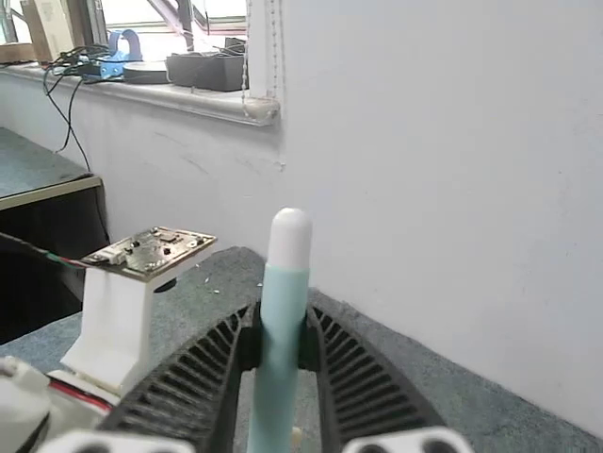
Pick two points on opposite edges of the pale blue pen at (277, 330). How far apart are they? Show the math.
True span: about 1.0 cm
Endpoints: (263, 329), (299, 333)
Span in pixels = sqrt((299 - 263)^2 + (333 - 329)^2) = 36 px
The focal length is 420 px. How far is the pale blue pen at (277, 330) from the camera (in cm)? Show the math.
Depth = focal length * true span / span in pixels = 420 * 1.0 / 36 = 11.7 cm
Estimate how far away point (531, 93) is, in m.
0.382
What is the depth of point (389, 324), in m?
0.588
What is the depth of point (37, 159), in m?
1.299
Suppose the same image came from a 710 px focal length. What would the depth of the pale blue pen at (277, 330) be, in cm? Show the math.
Depth = focal length * true span / span in pixels = 710 * 1.0 / 36 = 19.7 cm
